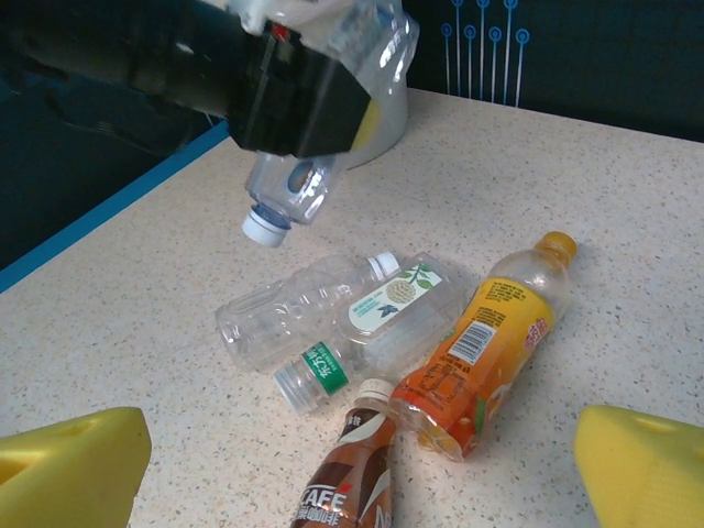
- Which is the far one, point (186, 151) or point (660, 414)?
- Point (186, 151) is further.
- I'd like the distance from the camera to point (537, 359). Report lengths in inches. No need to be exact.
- 13 inches, roughly.
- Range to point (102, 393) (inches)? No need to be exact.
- I'd say 16 inches.
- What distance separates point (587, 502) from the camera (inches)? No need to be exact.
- 11 inches from the camera.
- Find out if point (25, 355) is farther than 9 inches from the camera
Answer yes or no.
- yes
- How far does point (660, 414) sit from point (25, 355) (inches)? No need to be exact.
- ~23 inches
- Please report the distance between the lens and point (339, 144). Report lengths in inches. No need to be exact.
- Looks like 10 inches.
